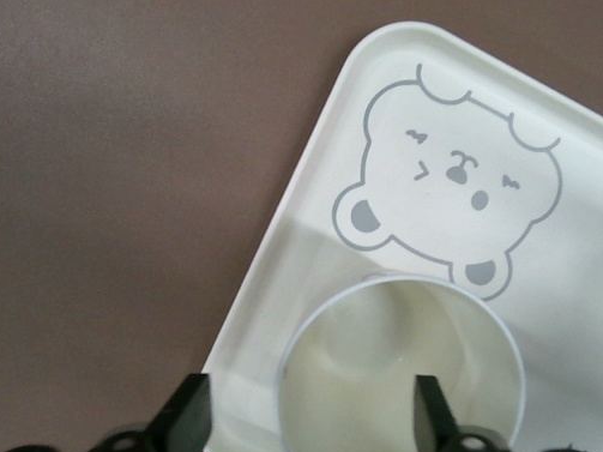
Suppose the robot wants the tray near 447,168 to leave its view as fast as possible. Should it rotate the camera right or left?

Left.

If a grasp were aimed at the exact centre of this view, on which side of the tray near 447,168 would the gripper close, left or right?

Left.

